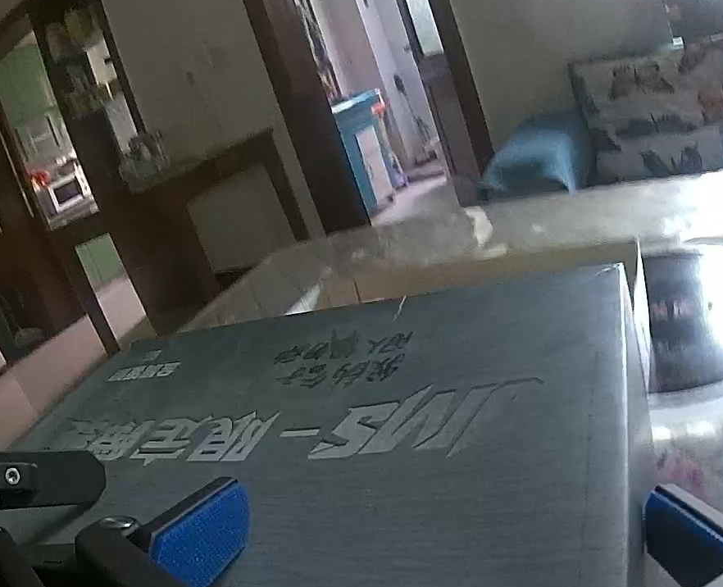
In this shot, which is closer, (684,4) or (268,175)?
(684,4)

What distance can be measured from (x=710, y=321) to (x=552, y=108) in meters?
1.935

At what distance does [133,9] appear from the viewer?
8.688 ft

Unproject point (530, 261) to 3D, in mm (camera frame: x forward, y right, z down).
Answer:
(439, 125, -25)

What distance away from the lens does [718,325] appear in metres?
0.380

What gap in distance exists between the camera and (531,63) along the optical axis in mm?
2100

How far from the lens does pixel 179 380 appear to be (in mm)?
232

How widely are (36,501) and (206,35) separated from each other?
9.160 ft

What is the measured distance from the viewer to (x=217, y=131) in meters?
2.787

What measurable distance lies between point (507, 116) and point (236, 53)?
1.244 meters

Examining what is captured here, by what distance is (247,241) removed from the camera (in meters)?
3.013

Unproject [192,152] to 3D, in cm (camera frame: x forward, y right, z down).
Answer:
(286.0, -83.9, -69.0)

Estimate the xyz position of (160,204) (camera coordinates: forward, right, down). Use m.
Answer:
(2.197, -0.763, -0.339)

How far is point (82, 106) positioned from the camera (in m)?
3.189

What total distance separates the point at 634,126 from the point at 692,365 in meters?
1.660

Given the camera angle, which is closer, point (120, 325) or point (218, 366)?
point (218, 366)

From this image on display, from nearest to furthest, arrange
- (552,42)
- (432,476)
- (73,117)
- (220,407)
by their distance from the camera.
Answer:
(432,476) < (220,407) < (552,42) < (73,117)

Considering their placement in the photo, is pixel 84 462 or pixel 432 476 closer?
pixel 432 476

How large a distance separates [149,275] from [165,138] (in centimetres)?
82.0

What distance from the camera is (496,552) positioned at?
103 millimetres

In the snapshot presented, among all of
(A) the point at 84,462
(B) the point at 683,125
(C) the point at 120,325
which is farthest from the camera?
(C) the point at 120,325

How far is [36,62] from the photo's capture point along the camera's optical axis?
3.805m

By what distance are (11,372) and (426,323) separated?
4.327 metres
